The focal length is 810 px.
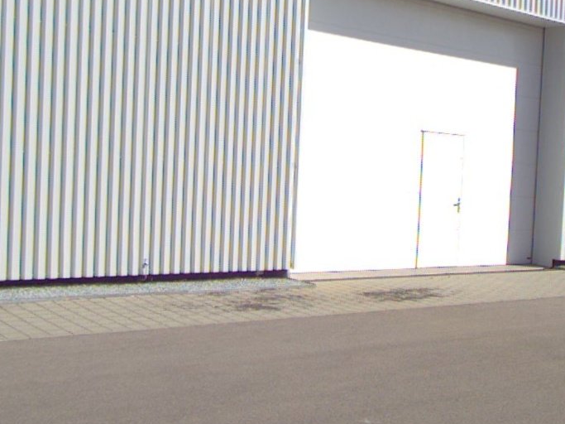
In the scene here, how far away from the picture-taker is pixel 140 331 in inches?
292

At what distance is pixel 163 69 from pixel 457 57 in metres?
6.37

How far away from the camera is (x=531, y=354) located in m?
7.54

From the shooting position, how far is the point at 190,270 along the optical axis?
10706 millimetres

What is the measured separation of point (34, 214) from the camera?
9224 millimetres

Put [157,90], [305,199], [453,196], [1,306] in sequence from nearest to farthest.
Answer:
[1,306], [157,90], [305,199], [453,196]

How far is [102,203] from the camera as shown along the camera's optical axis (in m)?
9.76

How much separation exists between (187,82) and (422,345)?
182 inches

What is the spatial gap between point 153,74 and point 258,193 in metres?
2.17

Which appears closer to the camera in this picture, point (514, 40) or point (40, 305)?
point (40, 305)

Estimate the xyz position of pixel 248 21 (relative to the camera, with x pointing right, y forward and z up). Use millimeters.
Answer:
(-466, 10825, 2429)

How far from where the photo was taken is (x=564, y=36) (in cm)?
1532

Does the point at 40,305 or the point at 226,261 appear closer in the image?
the point at 40,305

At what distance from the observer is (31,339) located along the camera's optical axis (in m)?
6.82

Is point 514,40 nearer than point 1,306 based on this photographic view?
No

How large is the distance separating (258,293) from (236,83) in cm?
279

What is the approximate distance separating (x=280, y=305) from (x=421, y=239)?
220 inches

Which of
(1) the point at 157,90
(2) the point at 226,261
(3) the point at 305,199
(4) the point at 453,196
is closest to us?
(1) the point at 157,90

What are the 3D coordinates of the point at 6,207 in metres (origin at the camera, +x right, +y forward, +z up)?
(-3.09, 9.04, 0.05)

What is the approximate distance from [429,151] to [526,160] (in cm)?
274

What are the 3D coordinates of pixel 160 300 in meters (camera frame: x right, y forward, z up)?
(-1.36, 8.96, -0.93)

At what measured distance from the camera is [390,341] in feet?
25.2

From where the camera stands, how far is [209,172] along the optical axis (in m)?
10.7
